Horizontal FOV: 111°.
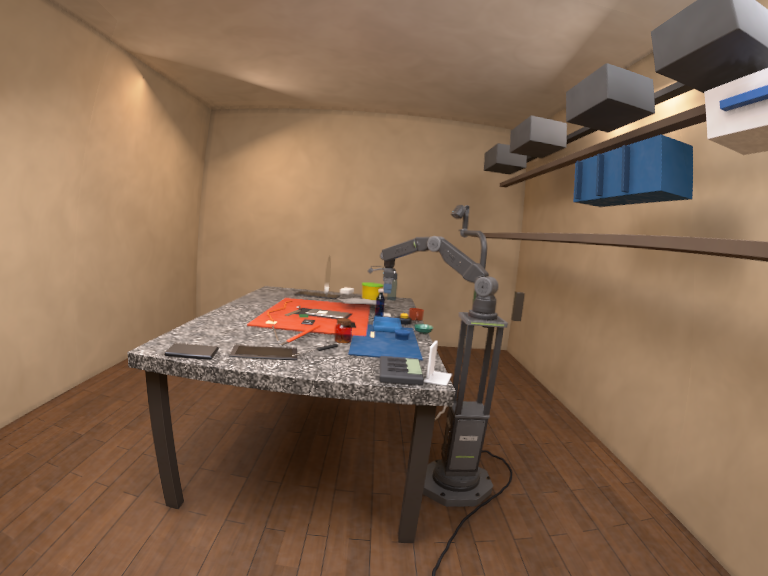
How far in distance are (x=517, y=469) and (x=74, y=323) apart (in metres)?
3.16

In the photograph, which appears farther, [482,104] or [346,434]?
[482,104]

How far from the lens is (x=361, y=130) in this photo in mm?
4254

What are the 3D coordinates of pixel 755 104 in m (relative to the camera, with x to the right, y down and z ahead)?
(1.106, -0.546, 0.709)

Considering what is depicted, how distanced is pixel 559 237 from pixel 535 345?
2.15 meters

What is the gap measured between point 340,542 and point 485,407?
0.88 m

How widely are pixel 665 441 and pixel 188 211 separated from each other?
15.678 feet

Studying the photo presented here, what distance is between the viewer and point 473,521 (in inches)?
61.74

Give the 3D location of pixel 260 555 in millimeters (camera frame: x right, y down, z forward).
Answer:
(-481, 1041, 1241)

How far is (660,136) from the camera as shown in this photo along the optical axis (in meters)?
1.16

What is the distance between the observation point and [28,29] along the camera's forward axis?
1288 millimetres

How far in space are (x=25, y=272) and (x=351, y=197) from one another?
334.3cm

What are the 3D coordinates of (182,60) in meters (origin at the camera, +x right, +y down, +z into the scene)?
(-1.725, -1.947, 2.686)

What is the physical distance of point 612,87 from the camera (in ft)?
4.54

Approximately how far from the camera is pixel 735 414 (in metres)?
1.21

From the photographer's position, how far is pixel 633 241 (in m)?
1.23

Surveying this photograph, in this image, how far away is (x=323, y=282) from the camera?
4.49 metres

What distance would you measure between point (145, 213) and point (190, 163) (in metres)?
1.03

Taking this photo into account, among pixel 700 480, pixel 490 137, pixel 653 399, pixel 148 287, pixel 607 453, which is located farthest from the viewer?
pixel 490 137

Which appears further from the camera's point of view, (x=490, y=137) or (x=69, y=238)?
(x=490, y=137)

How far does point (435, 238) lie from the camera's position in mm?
1834

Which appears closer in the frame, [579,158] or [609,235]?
[609,235]

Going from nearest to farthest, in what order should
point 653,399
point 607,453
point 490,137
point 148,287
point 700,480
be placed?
point 700,480, point 653,399, point 607,453, point 148,287, point 490,137
